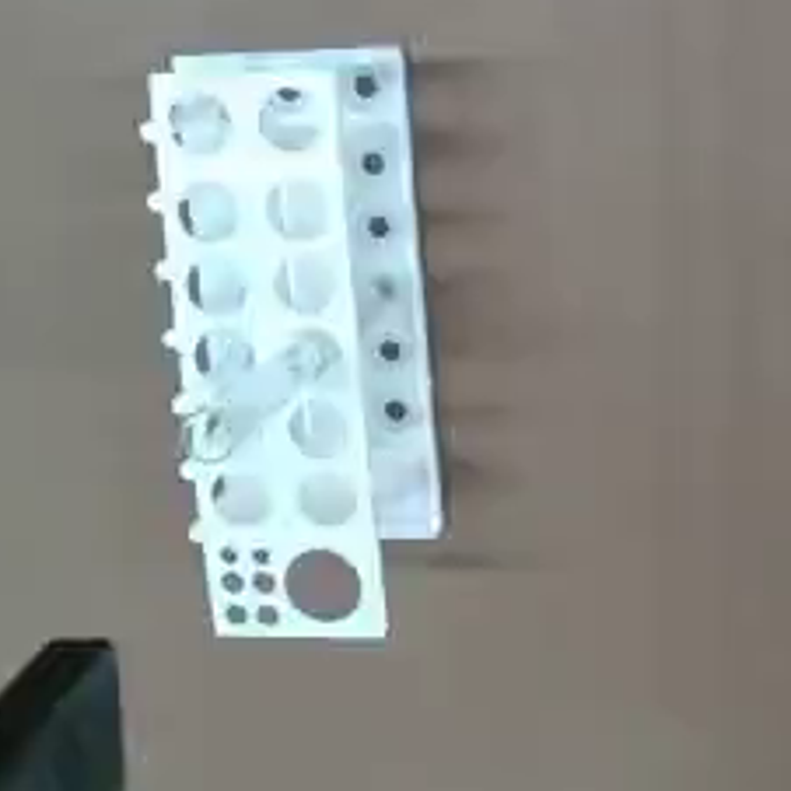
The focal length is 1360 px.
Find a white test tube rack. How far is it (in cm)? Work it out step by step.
Location: (288, 337)
Endpoints: (272, 54), (320, 640)
Size in pixels = sqrt((320 - 272)^2 + (640 - 54)^2) = 588 px
Actual size: about 22.8 cm
Depth = focal length * actual size / size in pixels = 1360 * 22.8 / 588 = 52.7 cm
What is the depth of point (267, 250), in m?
0.496
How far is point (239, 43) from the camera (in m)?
0.579
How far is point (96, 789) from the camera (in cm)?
13.7
